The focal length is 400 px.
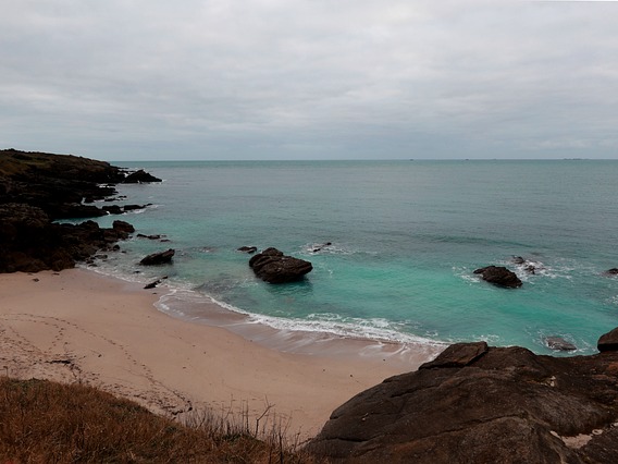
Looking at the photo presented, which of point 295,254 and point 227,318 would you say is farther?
point 295,254

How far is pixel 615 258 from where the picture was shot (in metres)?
37.0

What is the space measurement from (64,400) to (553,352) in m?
21.6

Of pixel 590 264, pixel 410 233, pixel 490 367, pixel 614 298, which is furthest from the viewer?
pixel 410 233

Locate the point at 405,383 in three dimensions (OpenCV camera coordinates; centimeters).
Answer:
(286, 451, 1176)

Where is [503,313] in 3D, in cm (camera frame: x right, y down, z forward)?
(1254, 524, 2553)

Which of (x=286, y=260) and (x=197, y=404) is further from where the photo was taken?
(x=286, y=260)

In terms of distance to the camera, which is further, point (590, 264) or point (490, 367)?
point (590, 264)

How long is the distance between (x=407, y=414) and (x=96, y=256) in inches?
1417

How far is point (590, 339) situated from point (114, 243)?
43.1m

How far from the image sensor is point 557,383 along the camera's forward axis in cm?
1018

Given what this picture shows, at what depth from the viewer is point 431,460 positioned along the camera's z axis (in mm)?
8089

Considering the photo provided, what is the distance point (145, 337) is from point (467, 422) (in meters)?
17.0

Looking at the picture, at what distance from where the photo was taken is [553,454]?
24.4 feet

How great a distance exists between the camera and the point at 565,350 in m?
20.6

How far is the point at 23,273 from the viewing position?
30.6m

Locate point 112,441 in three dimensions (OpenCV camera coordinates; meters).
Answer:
(-3.61, 3.85, 7.35)

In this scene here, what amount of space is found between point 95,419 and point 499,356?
10.6 meters

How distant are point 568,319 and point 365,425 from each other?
20.5m

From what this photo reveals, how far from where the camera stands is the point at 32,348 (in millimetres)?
18264

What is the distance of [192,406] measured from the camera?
46.3 ft

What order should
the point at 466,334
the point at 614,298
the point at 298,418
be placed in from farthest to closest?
the point at 614,298 > the point at 466,334 > the point at 298,418

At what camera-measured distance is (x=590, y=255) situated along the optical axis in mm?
38418
